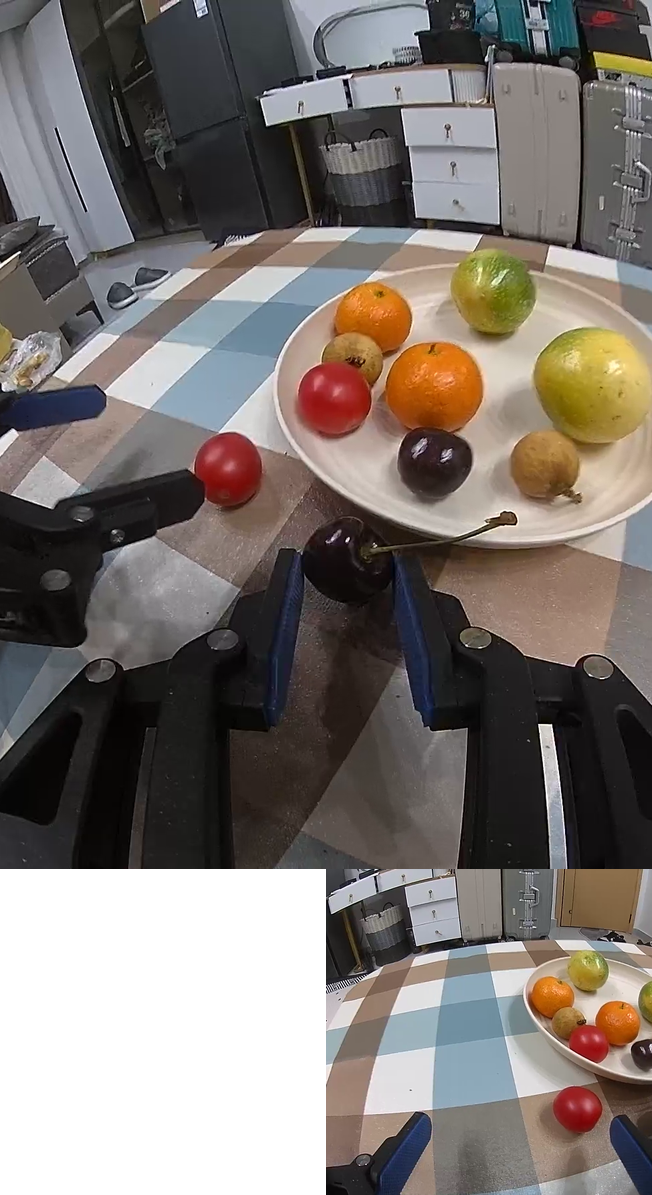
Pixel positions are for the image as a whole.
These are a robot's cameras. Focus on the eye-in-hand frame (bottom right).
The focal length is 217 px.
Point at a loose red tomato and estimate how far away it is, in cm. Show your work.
Location: (577, 1109)
Edges: (564, 1127), (590, 1090)
Apparent size = sqrt((590 - 564)^2 + (1127 - 1090)^2) = 45 px
Actual size: about 3.6 cm
Depth = focal length * actual size / apparent size = 217 * 3.6 / 45 = 17.4 cm
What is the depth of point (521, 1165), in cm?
15.9
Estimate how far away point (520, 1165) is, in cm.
15.9
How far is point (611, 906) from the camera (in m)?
2.011
